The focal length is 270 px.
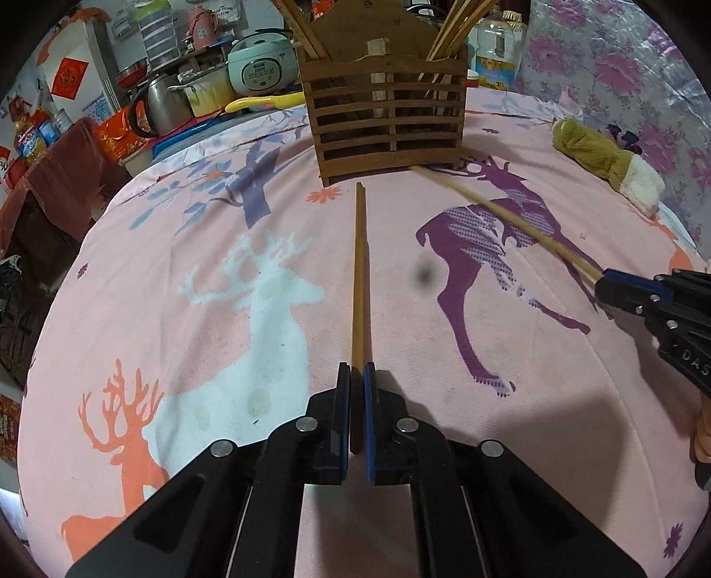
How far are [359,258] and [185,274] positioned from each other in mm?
133

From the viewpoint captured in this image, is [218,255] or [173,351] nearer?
[173,351]

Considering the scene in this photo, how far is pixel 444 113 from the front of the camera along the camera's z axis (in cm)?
19.9

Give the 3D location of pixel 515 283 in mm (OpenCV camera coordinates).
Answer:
(101, -12, 152)

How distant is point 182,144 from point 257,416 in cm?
70.3

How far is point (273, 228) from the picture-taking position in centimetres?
19.9

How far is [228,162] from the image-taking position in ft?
0.99

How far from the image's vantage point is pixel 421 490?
0.178 feet

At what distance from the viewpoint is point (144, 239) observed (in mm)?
222

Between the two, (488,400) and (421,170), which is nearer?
(488,400)

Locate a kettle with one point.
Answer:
(162,105)

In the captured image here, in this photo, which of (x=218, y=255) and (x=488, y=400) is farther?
(x=218, y=255)

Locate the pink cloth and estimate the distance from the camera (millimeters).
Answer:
(178, 356), 139 millimeters

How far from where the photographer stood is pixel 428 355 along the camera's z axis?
0.13 metres

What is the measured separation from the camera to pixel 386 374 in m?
0.13

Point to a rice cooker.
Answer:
(262, 62)

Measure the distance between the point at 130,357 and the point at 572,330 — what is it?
0.29m

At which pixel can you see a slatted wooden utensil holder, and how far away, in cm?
(385,118), 19.6 cm

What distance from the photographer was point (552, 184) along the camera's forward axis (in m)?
0.22

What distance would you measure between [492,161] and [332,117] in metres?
0.17

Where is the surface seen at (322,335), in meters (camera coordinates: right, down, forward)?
(-0.018, 0.017, 0.143)
